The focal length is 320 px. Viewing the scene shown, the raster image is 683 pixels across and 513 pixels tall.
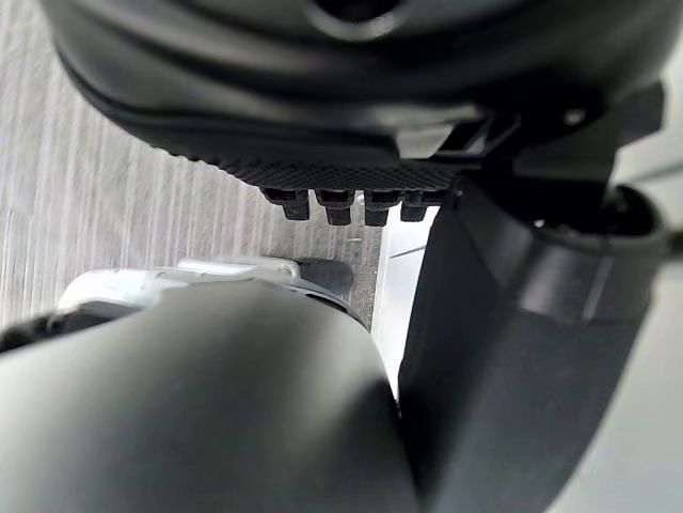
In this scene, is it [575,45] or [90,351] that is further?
[90,351]

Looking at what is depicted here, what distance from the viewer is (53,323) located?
0.288 feet

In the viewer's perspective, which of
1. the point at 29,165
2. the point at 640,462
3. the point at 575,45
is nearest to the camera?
the point at 575,45

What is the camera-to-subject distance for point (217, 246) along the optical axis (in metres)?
0.584

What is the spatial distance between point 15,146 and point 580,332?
868 millimetres

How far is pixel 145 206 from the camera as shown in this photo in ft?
1.891

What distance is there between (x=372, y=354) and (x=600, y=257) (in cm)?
7.0

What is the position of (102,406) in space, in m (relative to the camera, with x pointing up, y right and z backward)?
(-0.023, -0.044, -0.055)

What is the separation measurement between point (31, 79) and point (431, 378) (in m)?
0.876

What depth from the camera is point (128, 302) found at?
0.094m

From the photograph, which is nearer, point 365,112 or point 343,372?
point 365,112

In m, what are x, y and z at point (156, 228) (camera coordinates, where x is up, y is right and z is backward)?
(0.082, -0.367, -0.578)

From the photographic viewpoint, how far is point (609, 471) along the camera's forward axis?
12.1 centimetres

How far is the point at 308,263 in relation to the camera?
23.54 inches

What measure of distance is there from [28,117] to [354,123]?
2.729 feet

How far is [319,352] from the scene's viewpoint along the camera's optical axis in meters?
0.082

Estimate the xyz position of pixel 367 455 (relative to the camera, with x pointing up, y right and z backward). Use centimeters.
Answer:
(-3.7, 0.2, -6.5)

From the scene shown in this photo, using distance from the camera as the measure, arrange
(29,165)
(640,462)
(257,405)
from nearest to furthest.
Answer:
(257,405) < (640,462) < (29,165)

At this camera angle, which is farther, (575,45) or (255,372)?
(255,372)

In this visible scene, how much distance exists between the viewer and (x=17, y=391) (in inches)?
2.17

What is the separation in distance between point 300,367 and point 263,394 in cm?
1.1

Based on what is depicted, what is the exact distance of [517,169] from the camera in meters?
0.050

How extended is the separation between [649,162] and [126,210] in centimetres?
70.2
